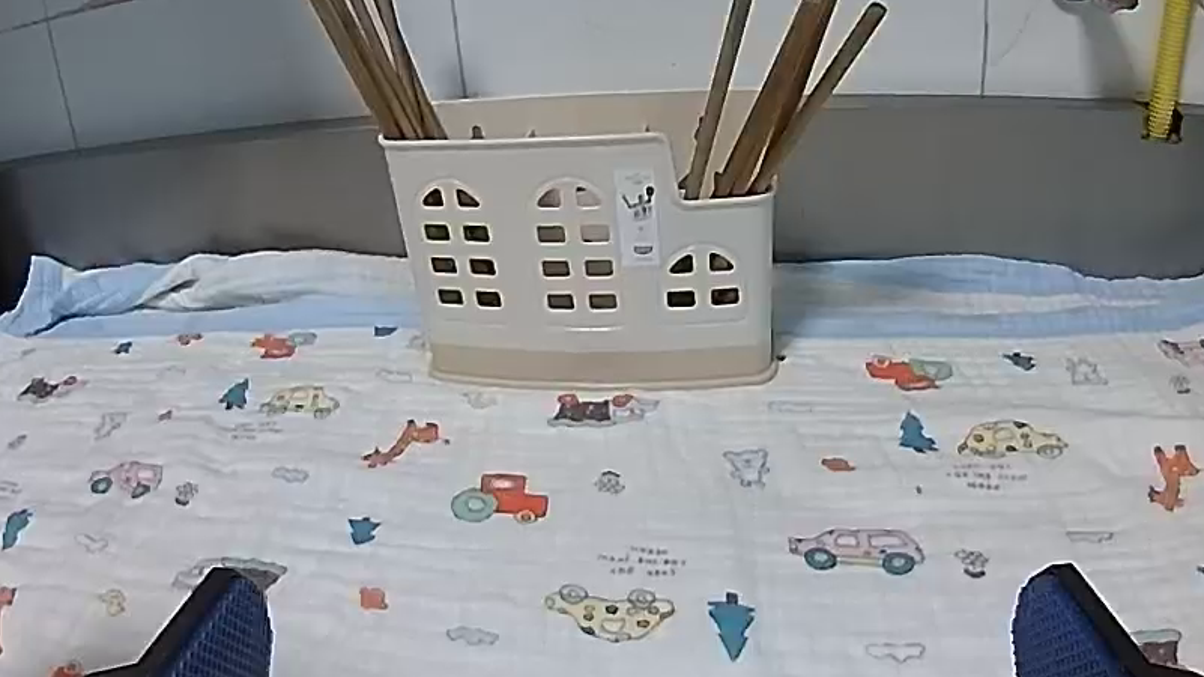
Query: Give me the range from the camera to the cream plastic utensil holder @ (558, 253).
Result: 458 millimetres.
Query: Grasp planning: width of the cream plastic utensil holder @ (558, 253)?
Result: 188 millimetres.
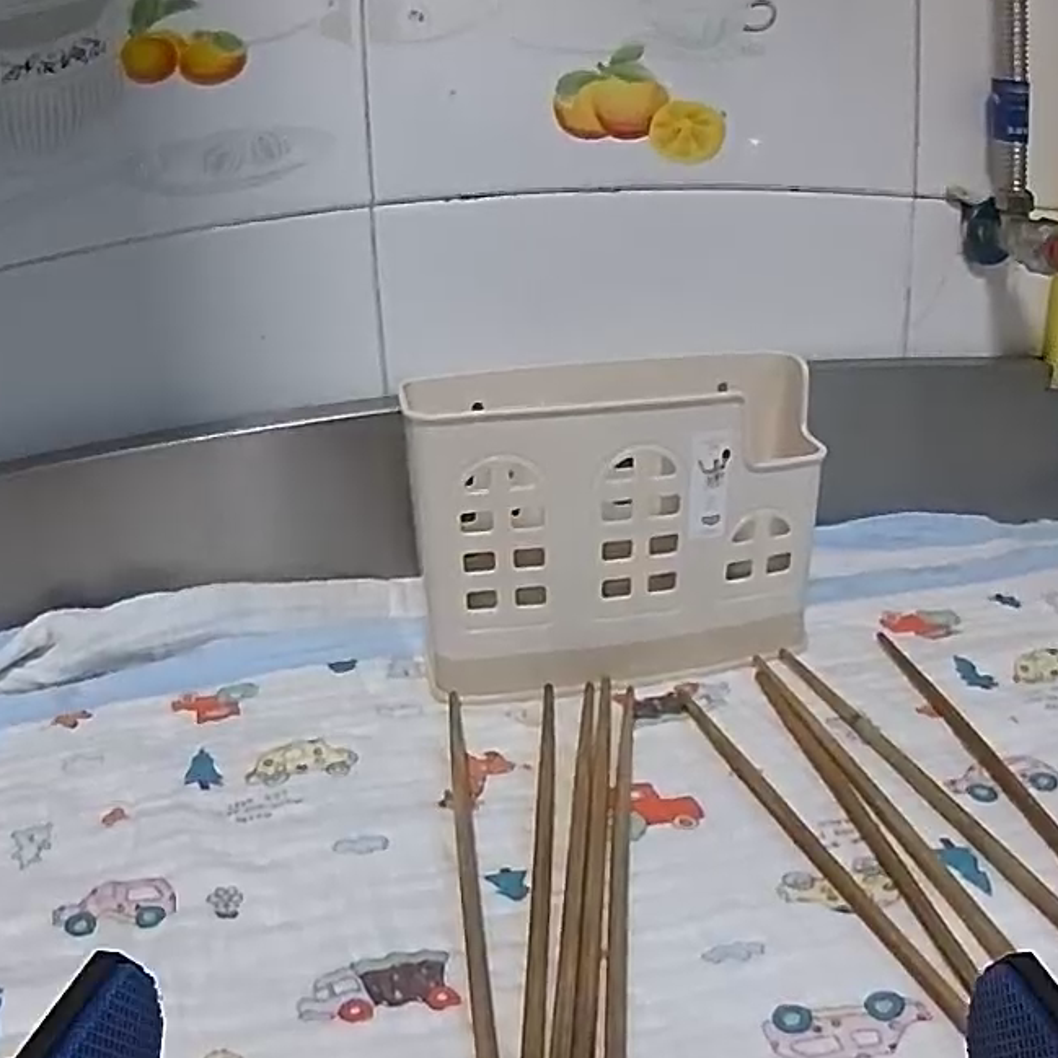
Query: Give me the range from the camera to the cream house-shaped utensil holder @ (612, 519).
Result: 440 millimetres.
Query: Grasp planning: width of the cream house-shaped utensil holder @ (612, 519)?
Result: 188 millimetres.
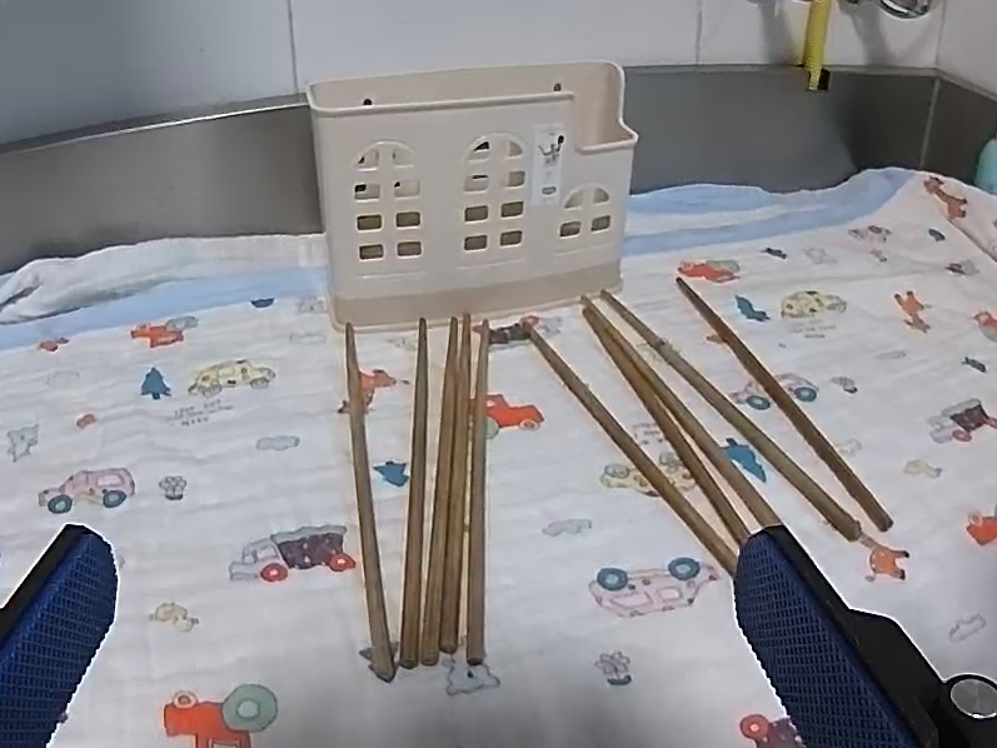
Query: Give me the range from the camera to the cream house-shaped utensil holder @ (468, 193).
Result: 435 millimetres.
